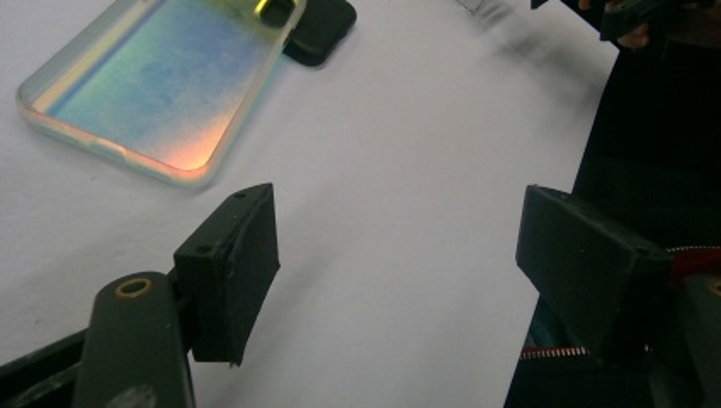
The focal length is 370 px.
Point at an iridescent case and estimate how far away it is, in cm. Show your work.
Position in the image: (160, 87)
Endpoints: (94, 22), (251, 107)
Span in pixels = √((251 − 94)² + (107 − 22)²) = 179 px
Actual span ≈ 8.2 cm
Distance = focal length × actual span / span in pixels = 370 × 8.2 / 179 = 16.9 cm
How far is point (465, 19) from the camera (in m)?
0.35
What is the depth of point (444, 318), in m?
0.17
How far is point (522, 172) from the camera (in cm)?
25.7
